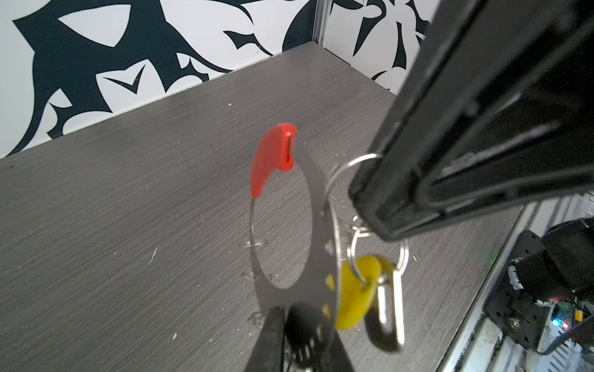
Is the spot at pixel (242, 88) or the spot at pixel (481, 255) the nearer one?
the spot at pixel (481, 255)
How far back from the lens is the spot at pixel (227, 31)? [cm]
62.2 cm
Which is nearer to the camera, would you say: the spot at pixel (108, 130) or the spot at pixel (31, 200)?
the spot at pixel (31, 200)
Can you tell how far the spot at pixel (379, 8) is from the camera? [cm]
66.5 cm
Depth of the spot at pixel (58, 42) from the viewer? [cm]
42.7 cm
Next, the distance between the spot at pixel (481, 255) and the spot at pixel (108, 130). [cm]
75.7 cm
Estimate the real-world distance between the spot at pixel (58, 42) and the spot at pixel (379, 8). [cm]
73.1 cm
How far does the spot at pixel (242, 88) sit from the spot at pixel (31, 200)? [cm]
46.0 cm
